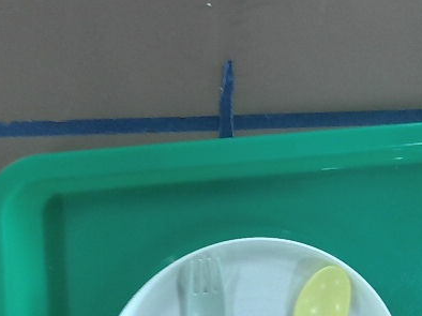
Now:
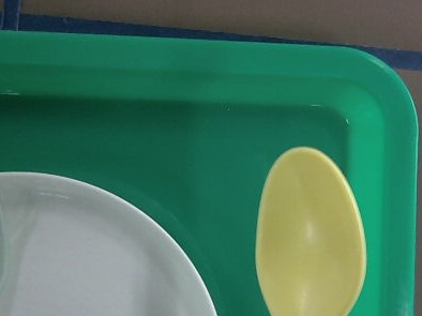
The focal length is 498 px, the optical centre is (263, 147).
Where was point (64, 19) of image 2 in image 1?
[266, 115]
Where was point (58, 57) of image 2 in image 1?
[291, 152]
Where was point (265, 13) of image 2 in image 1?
[413, 91]
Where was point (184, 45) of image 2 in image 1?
[379, 131]
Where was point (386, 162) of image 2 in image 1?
out of view
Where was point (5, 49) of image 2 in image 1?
[253, 152]
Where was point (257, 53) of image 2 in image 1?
out of view
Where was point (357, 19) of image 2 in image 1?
out of view
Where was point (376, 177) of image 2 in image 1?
out of view
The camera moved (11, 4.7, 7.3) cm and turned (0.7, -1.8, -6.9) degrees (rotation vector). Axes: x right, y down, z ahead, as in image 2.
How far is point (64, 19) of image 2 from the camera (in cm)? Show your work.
Same point in image 1: (266, 115)
Lens distortion: small
Without the rotation = (266, 115) rotated by (-0.7, 1.8, 6.9) degrees = (285, 123)
Shift in x = 285 − 64 = 221 px
Pixels from centre = 285 − 263 = 22 px
Depth = (focal length × move right − pixels from centre × move ahead) / shift = (498 × 11 − 22 × 7.3) / 221 = (5478 − 160.6) / 221 = 5317.4 / 221 = 24.1 cm
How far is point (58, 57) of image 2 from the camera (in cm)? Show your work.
Same point in image 1: (291, 152)
Lens distortion: small
Without the rotation = (291, 152) rotated by (-0.7, 1.8, 6.9) degrees = (306, 162)
Shift in x = 306 − 58 = 248 px
Pixels from centre = 306 − 263 = 43 px
Depth = (focal length × move right − pixels from centre × move ahead) / shift = (498 × 11 − 43 × 7.3) / 248 = (5478 − 313.9) / 248 = 5164.1 / 248 = 20.8 cm
